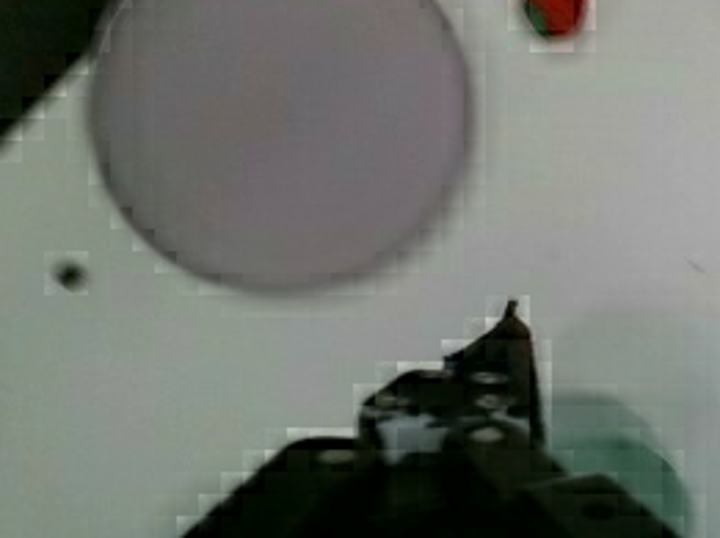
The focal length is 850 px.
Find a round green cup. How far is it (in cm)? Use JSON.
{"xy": [622, 462], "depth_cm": 54.7}
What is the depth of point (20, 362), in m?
0.54
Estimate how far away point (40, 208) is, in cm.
53.5
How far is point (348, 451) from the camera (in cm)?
10.4
